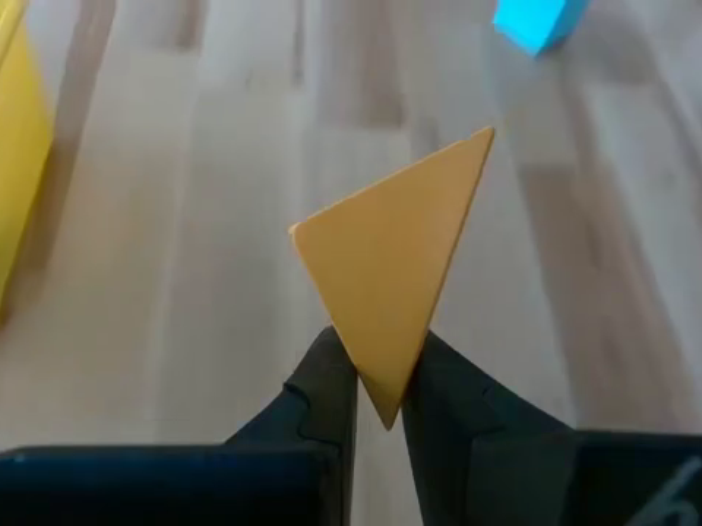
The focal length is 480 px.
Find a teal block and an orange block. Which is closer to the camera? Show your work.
Teal block: pixel (537, 22), depth ≈ 22.5 cm
Orange block: pixel (378, 241), depth ≈ 8.9 cm
Comparison: 8.9 < 22.5
Closer to the camera: orange block
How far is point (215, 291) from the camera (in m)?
0.169
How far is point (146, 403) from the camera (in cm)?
15.0
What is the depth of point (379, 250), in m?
0.089
